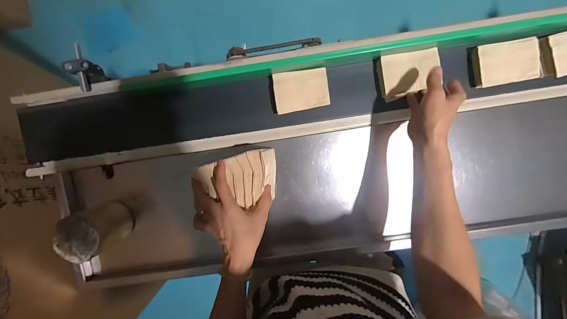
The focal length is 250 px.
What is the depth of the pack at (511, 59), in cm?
45.9
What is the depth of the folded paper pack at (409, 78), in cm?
46.2
